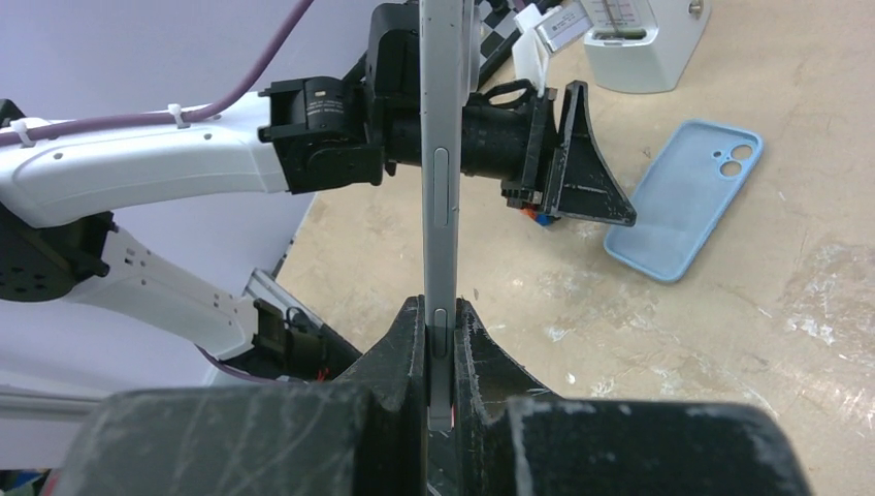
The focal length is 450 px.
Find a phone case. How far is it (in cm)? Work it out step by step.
Position in the image: (687, 188)
Edge pixels: (635, 268), (728, 126)
Size in pixels = sqrt((728 - 635)^2 + (268 - 126)^2) = 170 px
True size ≈ 15.4 cm
Distance = focal length * true size / size in pixels = 450 * 15.4 / 170 = 40.8 cm
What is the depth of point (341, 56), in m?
0.84
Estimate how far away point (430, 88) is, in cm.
8.8
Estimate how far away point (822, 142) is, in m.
0.36
